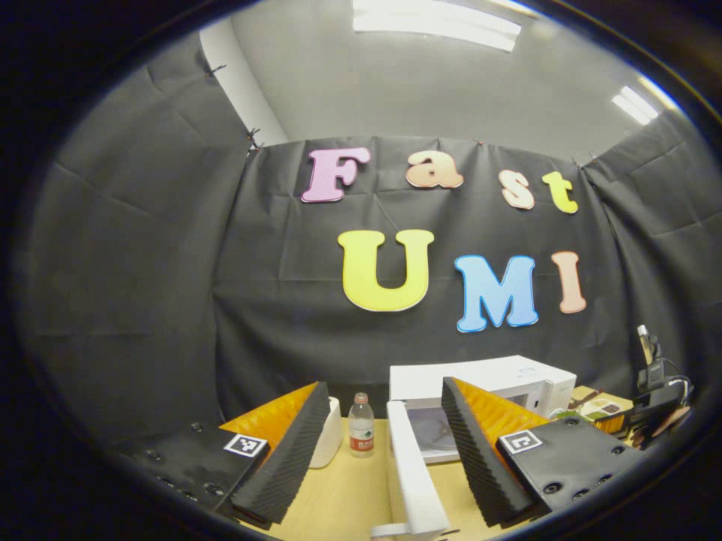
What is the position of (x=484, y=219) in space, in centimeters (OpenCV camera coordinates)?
(51.6, -25.2, 89.6)

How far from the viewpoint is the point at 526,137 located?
1717 mm

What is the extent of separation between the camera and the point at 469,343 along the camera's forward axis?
767 millimetres

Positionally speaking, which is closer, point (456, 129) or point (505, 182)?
point (505, 182)

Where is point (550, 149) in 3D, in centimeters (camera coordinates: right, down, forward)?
(203.1, -156.7, 169.4)

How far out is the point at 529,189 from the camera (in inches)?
36.46

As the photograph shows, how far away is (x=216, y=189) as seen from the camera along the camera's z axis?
2.783 ft

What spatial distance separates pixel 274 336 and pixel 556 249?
1.266m

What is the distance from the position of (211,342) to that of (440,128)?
8.977 feet

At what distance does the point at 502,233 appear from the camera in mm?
874

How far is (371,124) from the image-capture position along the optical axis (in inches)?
84.25

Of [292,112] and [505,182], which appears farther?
[292,112]

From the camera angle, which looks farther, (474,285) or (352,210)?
(352,210)

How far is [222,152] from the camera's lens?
0.852m

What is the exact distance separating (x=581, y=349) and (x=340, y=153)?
1.554 metres

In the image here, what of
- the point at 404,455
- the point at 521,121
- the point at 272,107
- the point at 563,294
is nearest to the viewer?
the point at 404,455

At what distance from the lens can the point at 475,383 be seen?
0.451 meters

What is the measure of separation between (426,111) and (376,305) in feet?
7.503

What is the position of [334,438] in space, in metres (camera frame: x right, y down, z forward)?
(-0.086, 0.508, 0.493)

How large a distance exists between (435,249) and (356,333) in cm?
45.3

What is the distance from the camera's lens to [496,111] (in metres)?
1.558

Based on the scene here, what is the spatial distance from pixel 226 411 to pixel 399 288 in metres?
0.916

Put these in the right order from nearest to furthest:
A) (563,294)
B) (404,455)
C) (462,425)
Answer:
(462,425), (404,455), (563,294)
